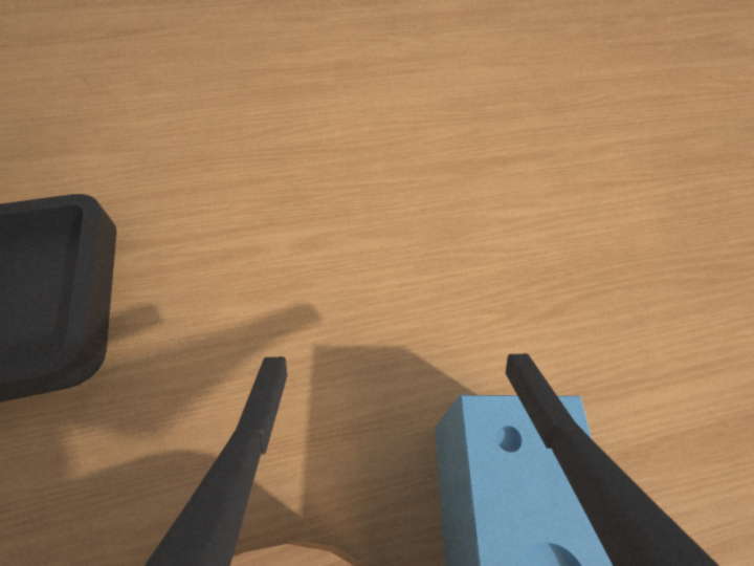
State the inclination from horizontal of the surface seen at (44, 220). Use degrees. 90
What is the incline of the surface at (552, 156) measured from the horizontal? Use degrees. 0
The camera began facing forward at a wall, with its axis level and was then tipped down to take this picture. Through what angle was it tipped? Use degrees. 59
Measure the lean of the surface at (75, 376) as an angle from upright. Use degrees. 0
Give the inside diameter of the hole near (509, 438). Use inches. 0.3
